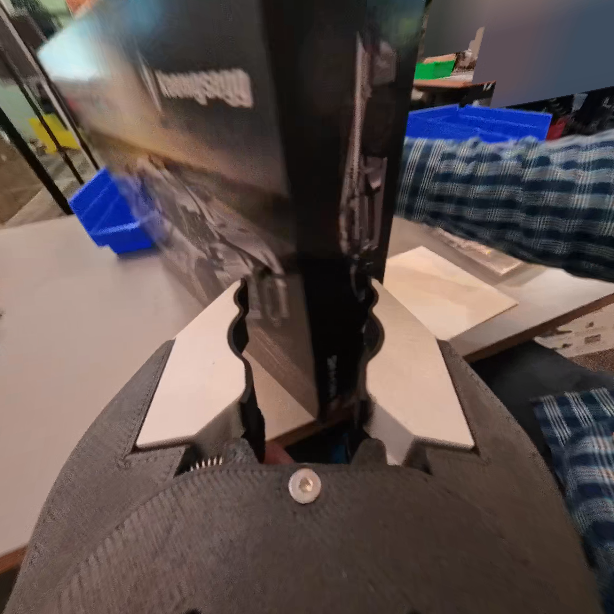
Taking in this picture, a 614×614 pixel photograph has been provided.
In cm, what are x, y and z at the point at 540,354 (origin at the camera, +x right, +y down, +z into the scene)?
(27.5, 5.5, 30.3)

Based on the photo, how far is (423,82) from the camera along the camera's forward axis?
7.090ft

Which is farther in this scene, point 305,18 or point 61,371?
point 61,371

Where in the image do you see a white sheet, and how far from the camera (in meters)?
(442, 292), 0.343 meters

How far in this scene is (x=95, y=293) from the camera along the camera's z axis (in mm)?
402

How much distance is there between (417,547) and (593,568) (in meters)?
0.180

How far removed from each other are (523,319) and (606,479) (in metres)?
0.195

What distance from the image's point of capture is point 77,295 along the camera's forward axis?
0.402m

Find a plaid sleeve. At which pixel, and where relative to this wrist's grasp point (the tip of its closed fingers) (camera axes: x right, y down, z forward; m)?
[515,199], offset (0.180, -0.078, 0.071)

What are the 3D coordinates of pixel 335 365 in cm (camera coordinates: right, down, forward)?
(1.7, 3.6, 15.7)

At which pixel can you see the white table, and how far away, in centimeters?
[83,315], 36.5 centimeters

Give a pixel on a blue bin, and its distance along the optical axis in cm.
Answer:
(109,216), 49.9 cm

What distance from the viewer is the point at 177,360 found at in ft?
0.269

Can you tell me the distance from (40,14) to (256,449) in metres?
5.781

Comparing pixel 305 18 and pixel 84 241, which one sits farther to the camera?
pixel 84 241

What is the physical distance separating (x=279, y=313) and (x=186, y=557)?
0.351 ft

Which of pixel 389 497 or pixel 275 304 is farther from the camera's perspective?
pixel 275 304

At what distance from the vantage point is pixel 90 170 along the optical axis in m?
3.363

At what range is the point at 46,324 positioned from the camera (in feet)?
1.180

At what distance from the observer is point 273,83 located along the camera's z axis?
68 mm

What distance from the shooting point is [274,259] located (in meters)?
0.115

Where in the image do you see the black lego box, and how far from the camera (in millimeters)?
(332, 166), 90 millimeters
